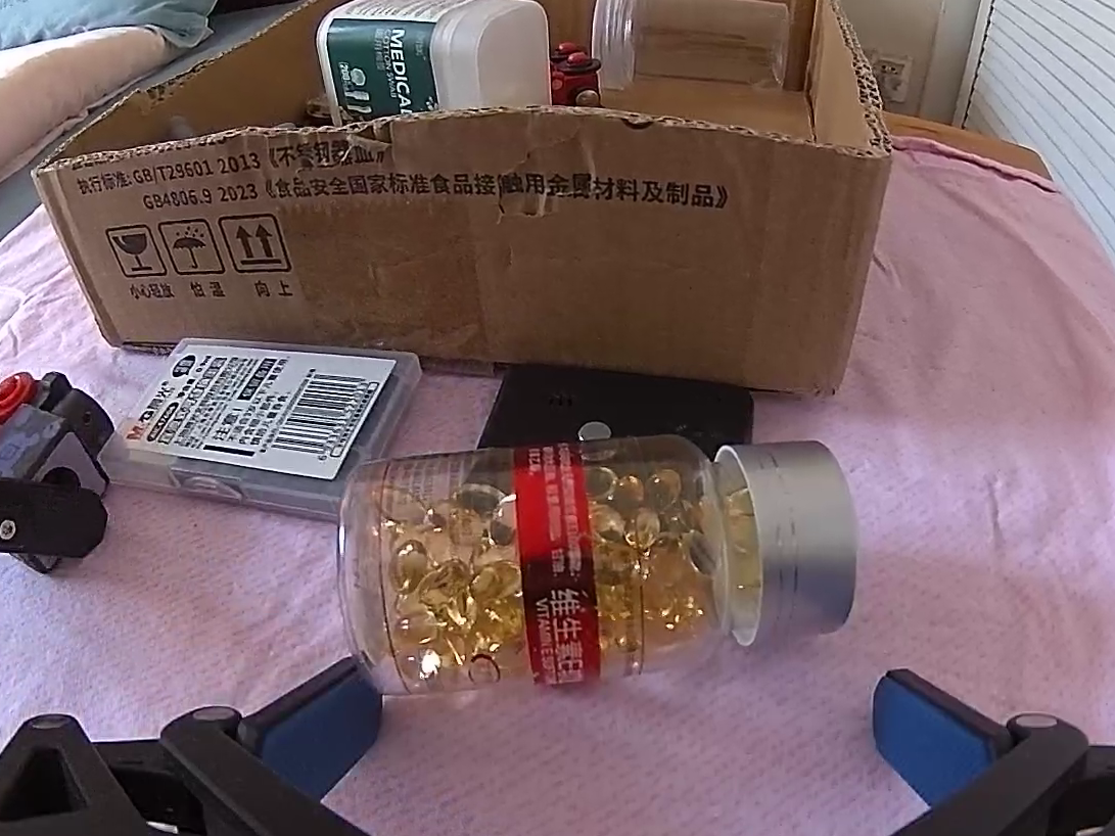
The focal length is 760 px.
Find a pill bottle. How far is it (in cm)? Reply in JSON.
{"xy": [561, 563], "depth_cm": 12.4}
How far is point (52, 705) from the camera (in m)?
0.140
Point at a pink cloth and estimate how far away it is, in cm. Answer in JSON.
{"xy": [1055, 550], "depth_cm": 17.6}
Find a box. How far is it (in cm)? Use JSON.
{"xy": [681, 227], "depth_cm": 16.8}
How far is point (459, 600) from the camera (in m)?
0.127
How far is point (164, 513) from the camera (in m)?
0.180
